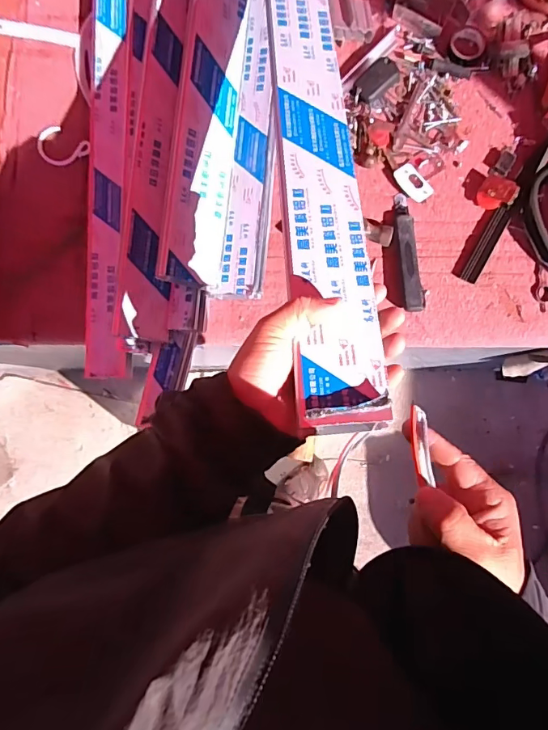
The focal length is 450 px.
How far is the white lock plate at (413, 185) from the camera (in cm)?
64.4
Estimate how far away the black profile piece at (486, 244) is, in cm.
64.3
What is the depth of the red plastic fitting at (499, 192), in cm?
63.7
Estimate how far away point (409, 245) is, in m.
0.618
